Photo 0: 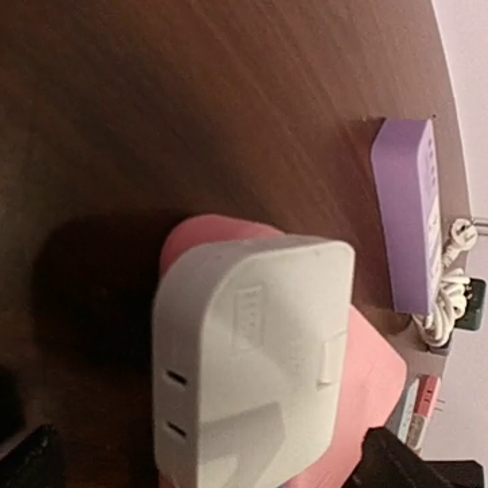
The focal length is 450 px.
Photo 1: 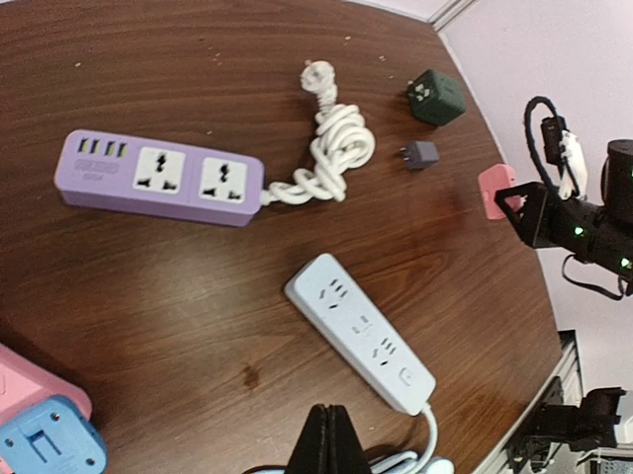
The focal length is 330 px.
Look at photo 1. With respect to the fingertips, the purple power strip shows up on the left side of the frame.
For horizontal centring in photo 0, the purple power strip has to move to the left.
